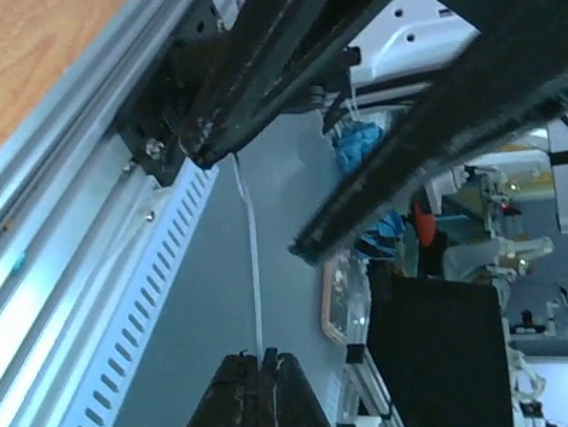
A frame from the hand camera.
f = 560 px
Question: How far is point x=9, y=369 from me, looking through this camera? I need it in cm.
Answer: About 28.4 cm.

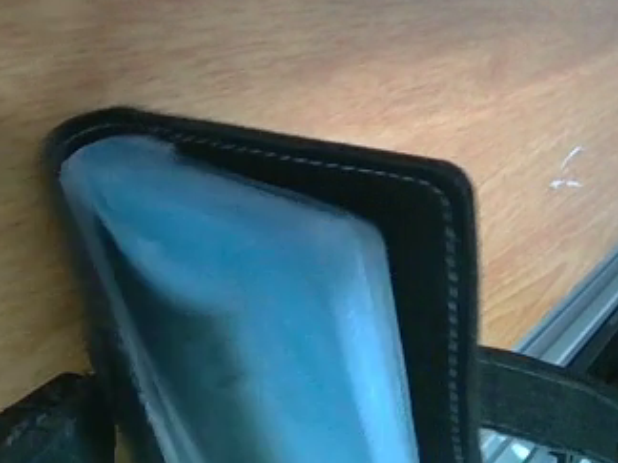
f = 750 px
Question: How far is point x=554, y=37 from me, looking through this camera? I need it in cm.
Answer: About 32.0 cm.

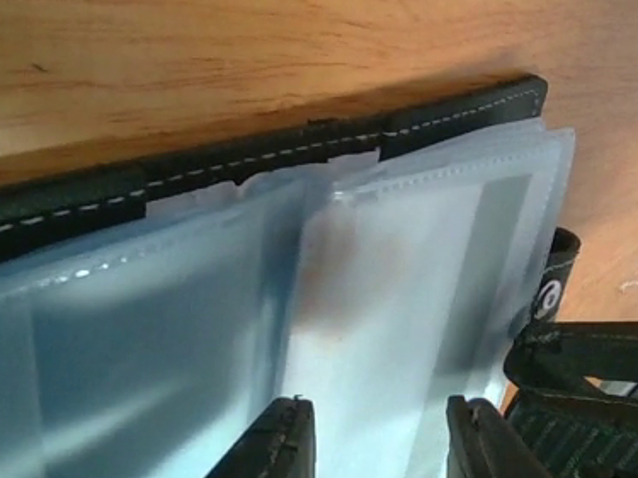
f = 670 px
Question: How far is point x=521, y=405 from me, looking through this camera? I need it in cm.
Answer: About 12.4 cm.

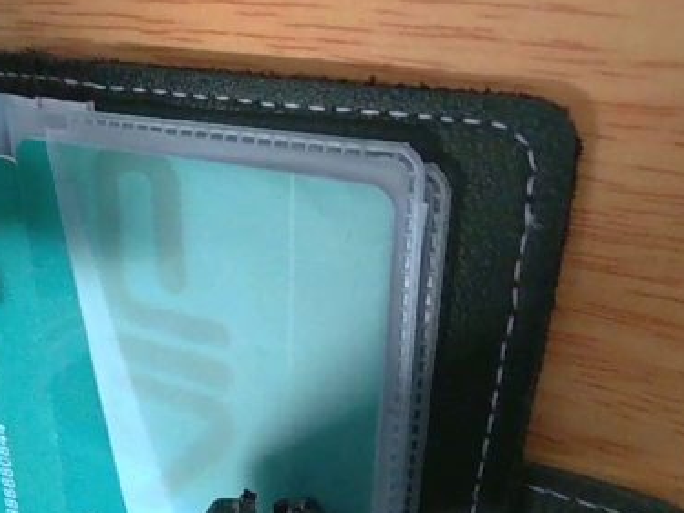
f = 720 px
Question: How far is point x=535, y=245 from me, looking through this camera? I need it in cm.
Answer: About 7.5 cm.

